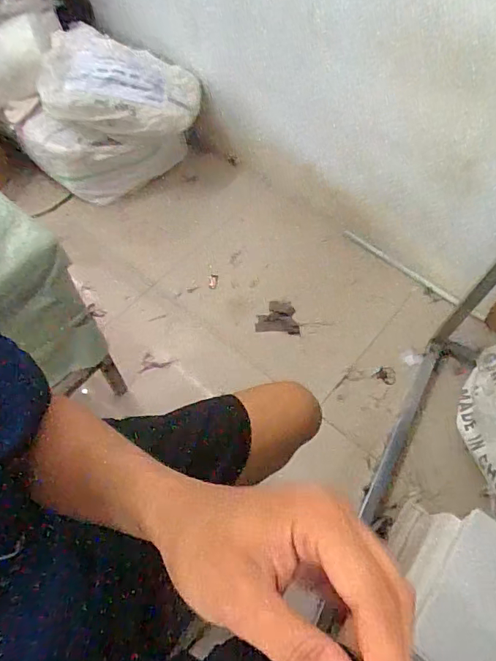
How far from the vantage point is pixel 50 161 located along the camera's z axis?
121.4 cm

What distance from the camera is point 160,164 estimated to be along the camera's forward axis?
4.260 feet

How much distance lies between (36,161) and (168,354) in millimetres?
630

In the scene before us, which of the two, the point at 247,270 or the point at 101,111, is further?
the point at 247,270

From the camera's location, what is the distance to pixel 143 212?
1.312 m

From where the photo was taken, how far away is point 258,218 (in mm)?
1399

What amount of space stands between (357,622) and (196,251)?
1221 mm

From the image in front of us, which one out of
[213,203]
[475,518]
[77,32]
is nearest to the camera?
[475,518]

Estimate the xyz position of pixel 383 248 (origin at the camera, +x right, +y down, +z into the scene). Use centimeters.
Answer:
(40.2, -24.4, 134.9)

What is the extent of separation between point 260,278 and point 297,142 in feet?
1.297

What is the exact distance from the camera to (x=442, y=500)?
104.2cm

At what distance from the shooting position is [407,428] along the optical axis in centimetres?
115.1

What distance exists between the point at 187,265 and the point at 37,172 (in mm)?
471

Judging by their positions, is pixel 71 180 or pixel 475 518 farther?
pixel 71 180

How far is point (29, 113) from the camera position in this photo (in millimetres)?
1143

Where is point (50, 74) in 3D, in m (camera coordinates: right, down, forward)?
(-0.467, -0.603, 1.073)

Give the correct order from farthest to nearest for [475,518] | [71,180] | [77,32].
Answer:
1. [71,180]
2. [77,32]
3. [475,518]

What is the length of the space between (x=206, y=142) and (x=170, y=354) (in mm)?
635

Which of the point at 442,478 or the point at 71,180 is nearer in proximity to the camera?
the point at 442,478

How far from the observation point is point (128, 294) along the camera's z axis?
123.8 cm

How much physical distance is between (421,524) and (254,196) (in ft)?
3.281

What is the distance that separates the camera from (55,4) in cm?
102.4

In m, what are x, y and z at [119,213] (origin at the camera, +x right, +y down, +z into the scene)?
(-0.365, -0.333, 1.291)
